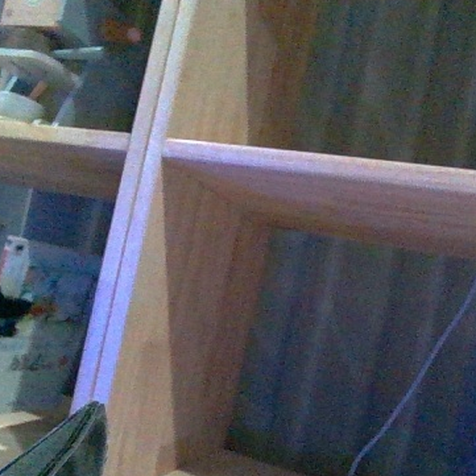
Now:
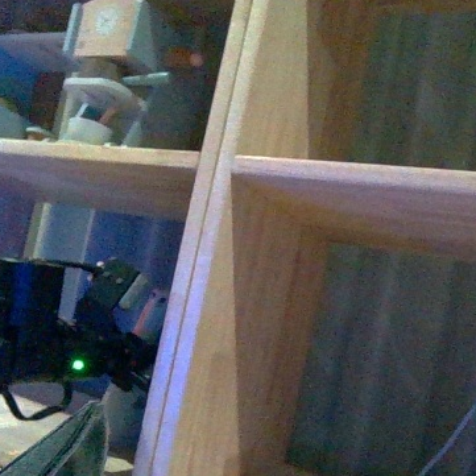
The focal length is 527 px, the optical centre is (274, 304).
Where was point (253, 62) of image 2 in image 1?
[185, 41]
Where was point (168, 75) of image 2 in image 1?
[102, 50]
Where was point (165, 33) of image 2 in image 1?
[100, 4]
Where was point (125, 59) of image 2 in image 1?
[56, 31]
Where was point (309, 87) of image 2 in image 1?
[247, 69]
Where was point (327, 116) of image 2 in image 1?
[268, 99]
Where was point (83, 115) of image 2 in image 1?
[12, 89]
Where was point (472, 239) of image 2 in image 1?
[407, 228]
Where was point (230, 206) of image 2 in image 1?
[160, 191]
